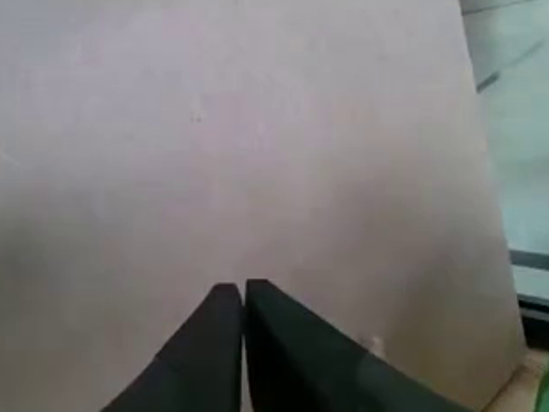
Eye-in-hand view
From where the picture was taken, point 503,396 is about 33.0 cm away.
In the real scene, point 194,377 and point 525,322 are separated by 35.1 cm, point to point.
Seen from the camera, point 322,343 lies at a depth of 8.1 cm.
